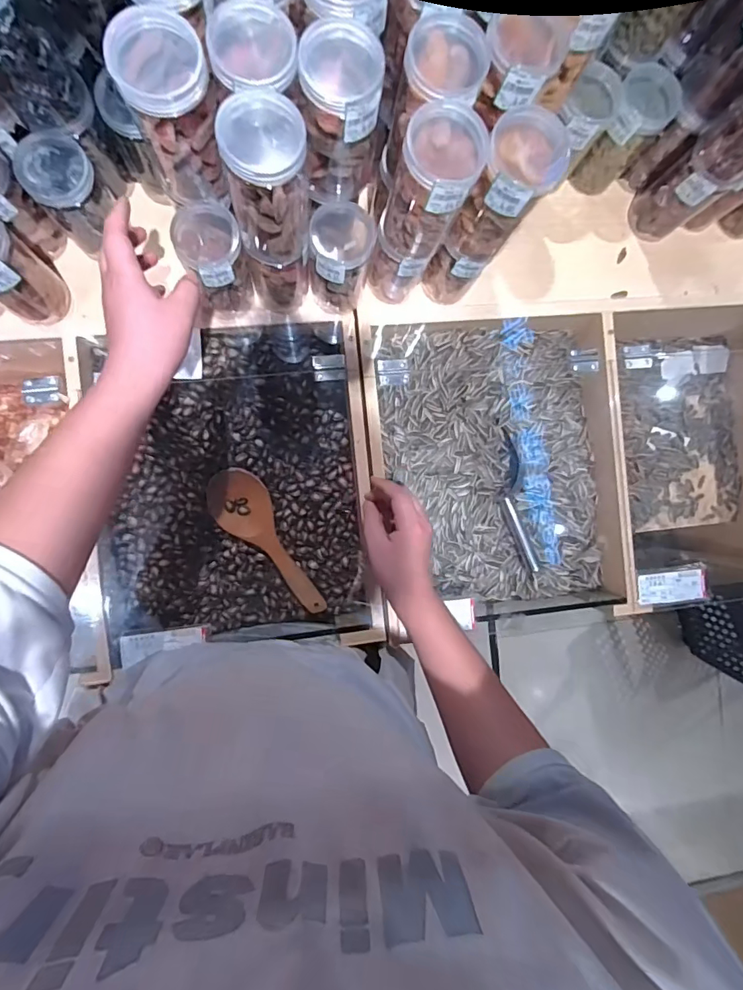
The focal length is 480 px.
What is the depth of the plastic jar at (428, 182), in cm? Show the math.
Edge pixels: (457, 104), (415, 258)
Real span ≈ 14.3 cm
Span in pixels = √((457 - 415)² + (258 - 104)²) = 160 px
Distance from the camera = focal length · real span / span in pixels = 480 · 14.3 / 160 = 42.9 cm
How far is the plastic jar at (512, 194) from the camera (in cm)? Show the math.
Edge pixels: (538, 107), (465, 270)
Real span ≈ 16.1 cm
Span in pixels = √((538 - 465)² + (270 - 107)²) = 179 px
Distance from the camera = focal length · real span / span in pixels = 480 · 16.1 / 179 = 43.2 cm
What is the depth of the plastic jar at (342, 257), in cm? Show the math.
Edge pixels: (342, 201), (342, 314)
Real span ≈ 12.6 cm
Span in pixels = 314 - 201 = 113 px
Distance from the camera = focal length · real span / span in pixels = 480 · 12.6 / 113 = 53.5 cm
